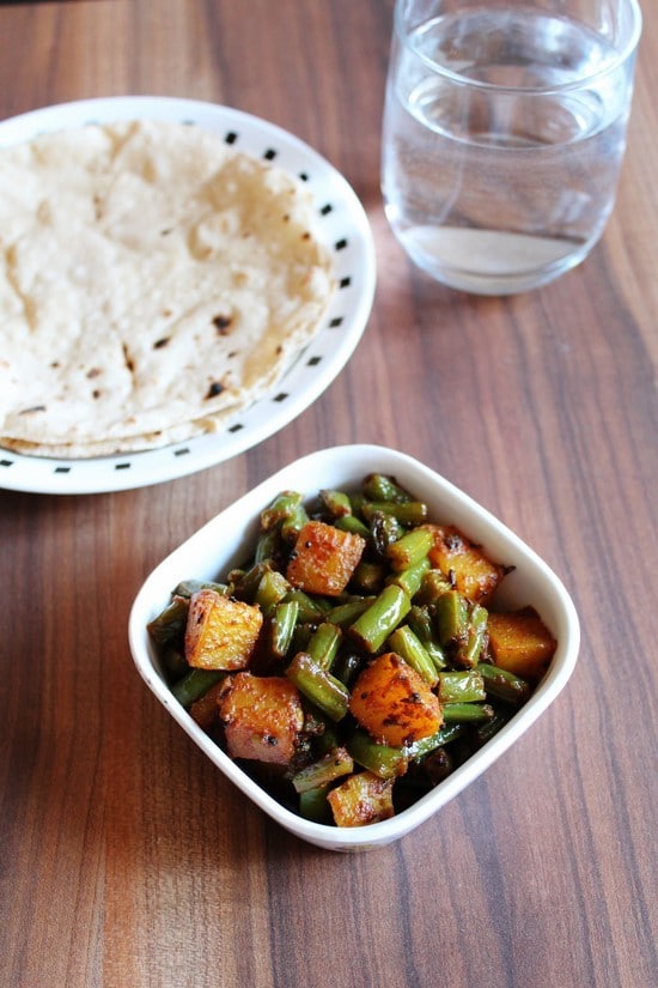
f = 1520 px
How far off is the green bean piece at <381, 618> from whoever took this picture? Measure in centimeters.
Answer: Roughly 43.7 cm.
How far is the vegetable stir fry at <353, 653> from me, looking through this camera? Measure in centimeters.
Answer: Depth: 44.2 cm.
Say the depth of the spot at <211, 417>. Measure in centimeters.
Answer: Close to 53.3 cm.
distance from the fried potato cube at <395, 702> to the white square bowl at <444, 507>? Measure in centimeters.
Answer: The distance is about 8.1 cm.
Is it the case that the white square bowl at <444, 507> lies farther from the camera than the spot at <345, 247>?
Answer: No.
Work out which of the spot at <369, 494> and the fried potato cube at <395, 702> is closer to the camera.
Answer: The fried potato cube at <395, 702> is closer.
